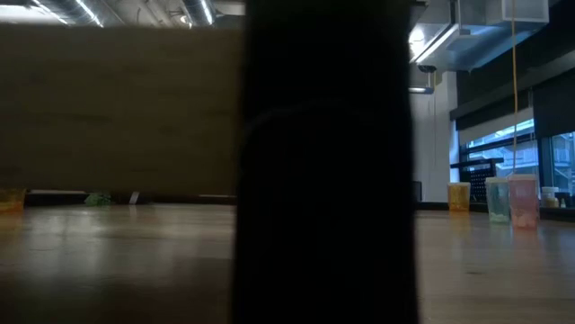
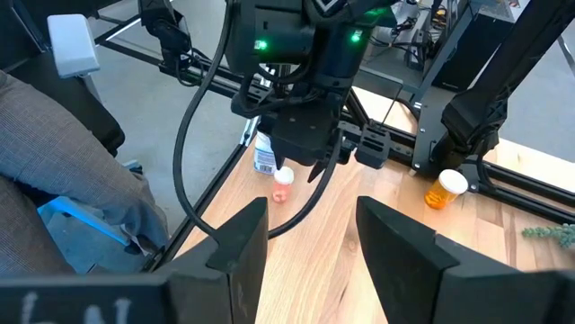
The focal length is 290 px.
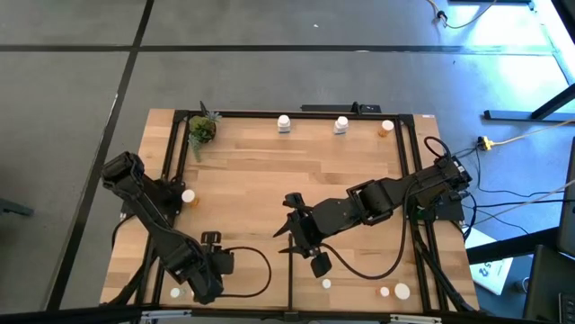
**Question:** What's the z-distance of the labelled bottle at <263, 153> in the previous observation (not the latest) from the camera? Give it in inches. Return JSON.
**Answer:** {"answer_in": 17.3}

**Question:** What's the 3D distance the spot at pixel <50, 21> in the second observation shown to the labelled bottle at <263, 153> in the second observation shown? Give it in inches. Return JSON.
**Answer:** {"answer_in": 31.0}

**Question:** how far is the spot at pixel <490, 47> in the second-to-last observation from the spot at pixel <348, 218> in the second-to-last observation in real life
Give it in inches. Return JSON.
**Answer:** {"answer_in": 89.2}

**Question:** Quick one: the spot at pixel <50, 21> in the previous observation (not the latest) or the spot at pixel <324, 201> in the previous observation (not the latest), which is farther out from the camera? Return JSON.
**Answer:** {"answer": "spot at pixel <50, 21> in the previous observation (not the latest)"}

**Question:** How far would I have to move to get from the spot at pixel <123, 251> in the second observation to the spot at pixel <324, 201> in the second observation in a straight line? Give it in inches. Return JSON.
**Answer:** {"answer_in": 43.8}

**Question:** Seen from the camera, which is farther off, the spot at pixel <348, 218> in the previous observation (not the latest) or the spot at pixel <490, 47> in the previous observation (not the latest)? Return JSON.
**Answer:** {"answer": "spot at pixel <490, 47> in the previous observation (not the latest)"}

